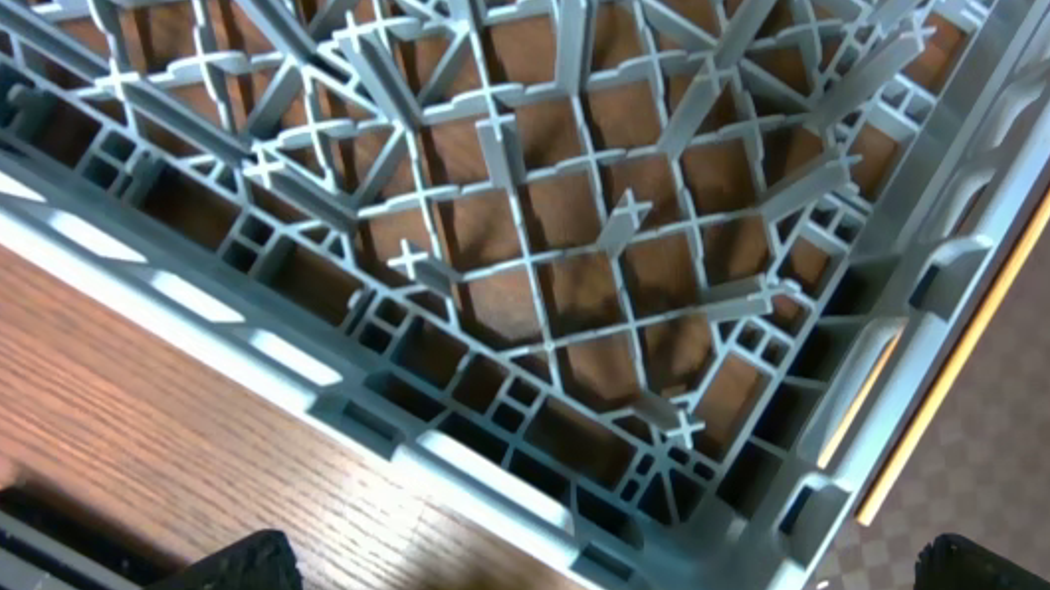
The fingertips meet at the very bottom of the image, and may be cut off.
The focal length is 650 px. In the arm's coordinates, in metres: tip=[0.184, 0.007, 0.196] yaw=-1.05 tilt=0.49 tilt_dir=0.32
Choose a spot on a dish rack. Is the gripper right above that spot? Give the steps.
Dish rack: pixel (210, 175)
Spot straight below the gripper: (553, 427)
Error right in the picture ≈ -0.147 m
Error up in the picture ≈ 0.108 m
Picture right, in the arm's axes = (cos(yaw), sin(yaw)) = (cos(-1.05), sin(-1.05)) = (0.498, -0.867)
Picture up, in the arm's axes = (-sin(yaw), cos(yaw)) = (0.867, 0.498)
Move = error right × picture right + error up × picture up = -0.147 × (0.498, -0.867) + 0.108 × (0.867, 0.498) = (0.020, 0.181) m
Goal = tip + move = (0.184, 0.007) + (0.020, 0.181) = (0.204, 0.188) m
Length of the move = √(0.020² + 0.181²) = 0.182 m
Lined up (within 0.02 m)? 0.182 ≥ 0.02, so no
